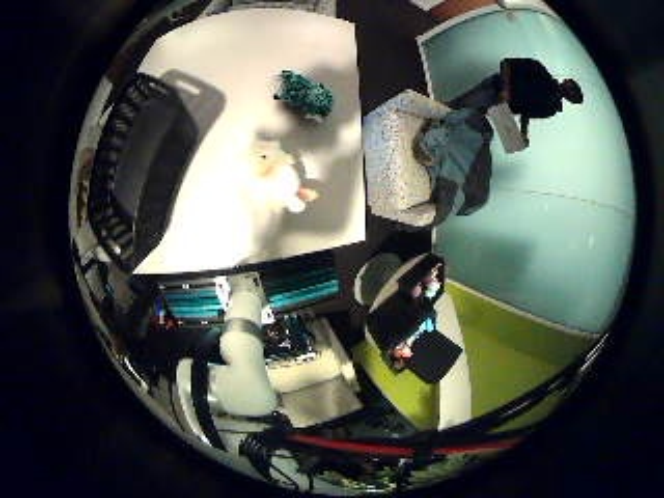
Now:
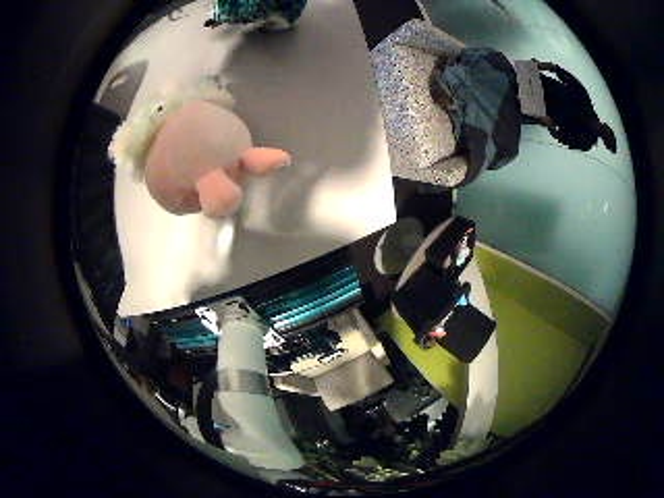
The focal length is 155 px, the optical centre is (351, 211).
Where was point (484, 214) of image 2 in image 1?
[461, 256]
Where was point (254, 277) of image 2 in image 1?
[275, 256]
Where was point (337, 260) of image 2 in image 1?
[325, 260]
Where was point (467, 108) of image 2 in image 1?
[443, 164]
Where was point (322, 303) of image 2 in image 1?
[309, 293]
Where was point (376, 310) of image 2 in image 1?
[351, 337]
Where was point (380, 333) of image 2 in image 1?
[353, 362]
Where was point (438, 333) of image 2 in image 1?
[406, 353]
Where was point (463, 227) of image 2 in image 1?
[434, 261]
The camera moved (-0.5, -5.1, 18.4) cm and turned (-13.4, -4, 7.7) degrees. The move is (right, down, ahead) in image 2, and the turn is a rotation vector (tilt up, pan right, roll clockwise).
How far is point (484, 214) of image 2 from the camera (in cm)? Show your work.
Same point in image 1: (461, 256)
Lens distortion: too large to triangulate
Estimated depth ≈ 148.5 cm
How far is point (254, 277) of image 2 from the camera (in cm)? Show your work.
Same point in image 1: (275, 256)
Lens distortion: too large to triangulate
Estimated depth ≈ 19.9 cm
